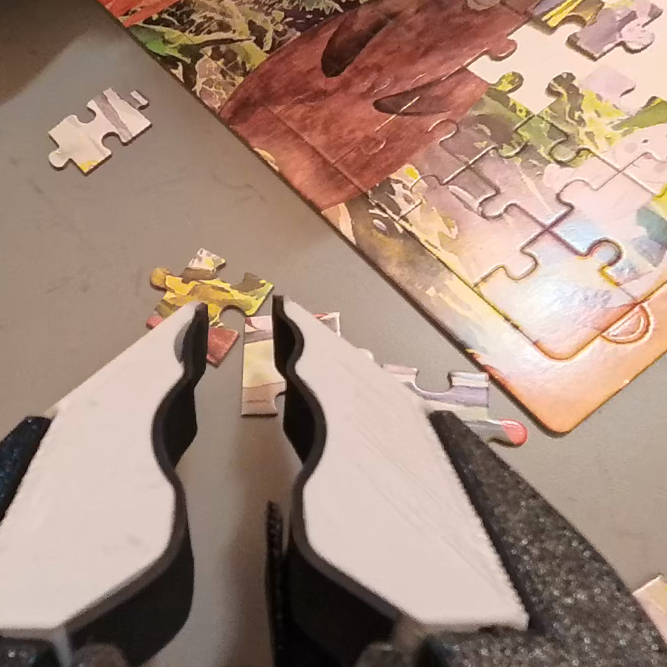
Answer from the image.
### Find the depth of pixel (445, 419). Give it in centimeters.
9.7 centimeters from the camera.

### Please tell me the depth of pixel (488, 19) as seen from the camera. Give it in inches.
Pixel (488, 19) sits about 9.1 inches away.

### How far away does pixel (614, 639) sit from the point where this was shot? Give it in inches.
2.6 inches from the camera.

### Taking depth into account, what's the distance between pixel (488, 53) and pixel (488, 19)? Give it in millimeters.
18 millimeters

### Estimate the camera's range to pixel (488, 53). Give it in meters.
About 0.224 meters from the camera.

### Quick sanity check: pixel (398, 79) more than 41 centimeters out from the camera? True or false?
False

